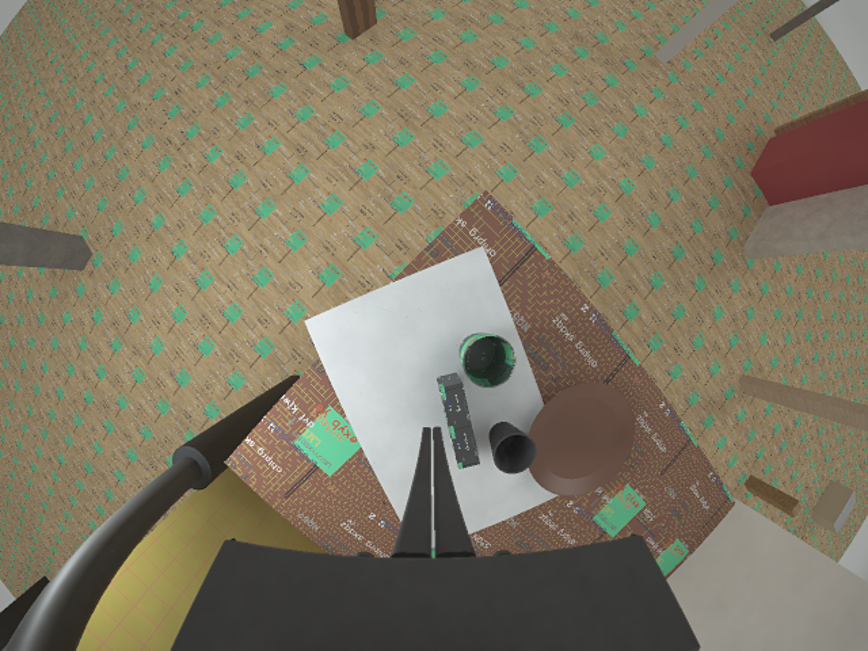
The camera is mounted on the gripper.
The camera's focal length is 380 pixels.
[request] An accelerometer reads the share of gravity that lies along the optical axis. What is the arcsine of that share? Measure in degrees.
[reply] 85
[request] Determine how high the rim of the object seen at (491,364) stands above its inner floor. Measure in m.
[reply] 0.09
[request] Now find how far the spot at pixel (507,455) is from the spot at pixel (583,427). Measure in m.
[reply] 0.15
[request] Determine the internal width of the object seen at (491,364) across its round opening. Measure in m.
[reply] 0.07
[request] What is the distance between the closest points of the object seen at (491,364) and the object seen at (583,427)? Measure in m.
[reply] 0.11
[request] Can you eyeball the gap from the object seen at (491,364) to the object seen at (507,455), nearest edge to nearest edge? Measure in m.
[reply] 0.08
